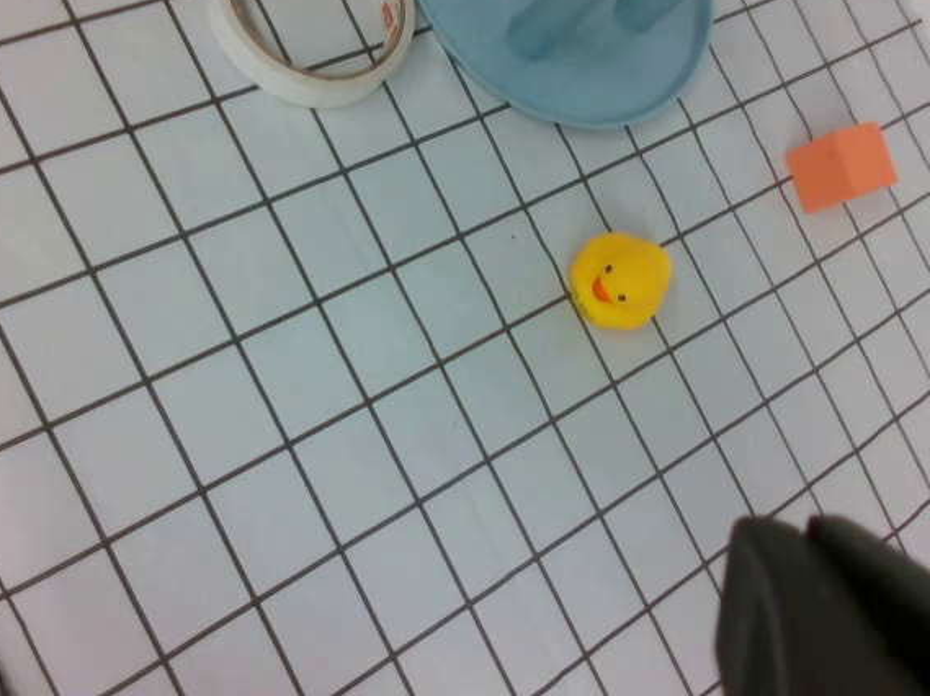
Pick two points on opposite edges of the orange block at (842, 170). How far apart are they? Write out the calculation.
Physical size ~ 3.6 cm
Edge pixels: (830, 133), (851, 196)
Apparent size = sqrt((851 - 830)**2 + (196 - 133)**2) = 66 px
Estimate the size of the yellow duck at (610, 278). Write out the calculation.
Physical size ~ 4.4 cm
Edge pixels: (572, 266), (663, 296)
Apparent size = sqrt((663 - 572)**2 + (296 - 266)**2) = 96 px
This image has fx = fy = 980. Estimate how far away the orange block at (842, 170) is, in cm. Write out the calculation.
Depth = focal length * physical size / apparent size = 980 * 3.6 / 66 = 53.5 cm
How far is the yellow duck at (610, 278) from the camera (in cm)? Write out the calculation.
Depth = focal length * physical size / apparent size = 980 * 4.4 / 96 = 44.9 cm
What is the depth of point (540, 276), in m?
0.475
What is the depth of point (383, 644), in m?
0.407
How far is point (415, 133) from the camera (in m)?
0.462
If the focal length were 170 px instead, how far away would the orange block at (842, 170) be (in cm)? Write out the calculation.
Depth = focal length * physical size / apparent size = 170 * 3.6 / 66 = 9.3 cm
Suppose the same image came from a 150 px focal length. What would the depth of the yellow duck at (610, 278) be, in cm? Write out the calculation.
Depth = focal length * physical size / apparent size = 150 * 4.4 / 96 = 6.9 cm
